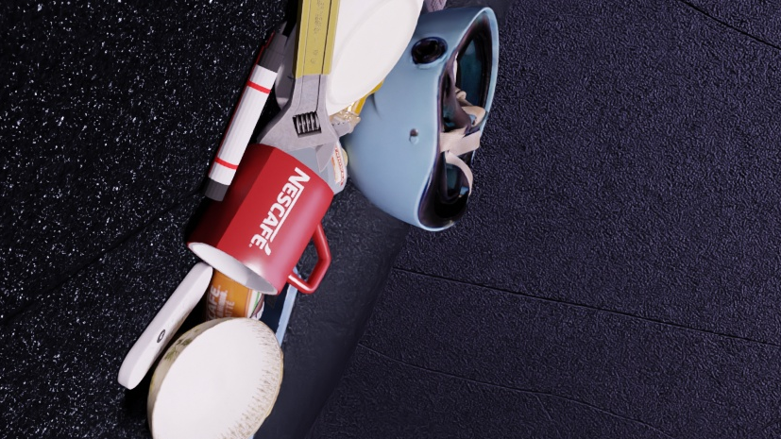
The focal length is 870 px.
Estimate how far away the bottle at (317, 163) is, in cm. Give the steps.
Edges: (290, 151), (338, 193)
Actual size parallel to the image plane ≈ 6.7 cm
Size in pixels = sqrt((338 - 290)^2 + (193 - 151)^2) = 64 px
Distance = focal length * actual size / size in pixels = 870 * 6.7 / 64 = 91.1 cm
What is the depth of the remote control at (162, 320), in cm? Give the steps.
Edges: (209, 265), (121, 385)
Actual size parallel to the image plane ≈ 12.9 cm
Size in pixels = sqrt((209 - 121)^2 + (385 - 265)^2) = 149 px
Distance = focal length * actual size / size in pixels = 870 * 12.9 / 149 = 75.3 cm
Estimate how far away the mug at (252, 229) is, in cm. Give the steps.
Edges: (306, 165), (235, 281)
Actual size parallel to the image plane ≈ 11.4 cm
Size in pixels = sqrt((306 - 235)^2 + (281 - 165)^2) = 136 px
Distance = focal length * actual size / size in pixels = 870 * 11.4 / 136 = 72.9 cm
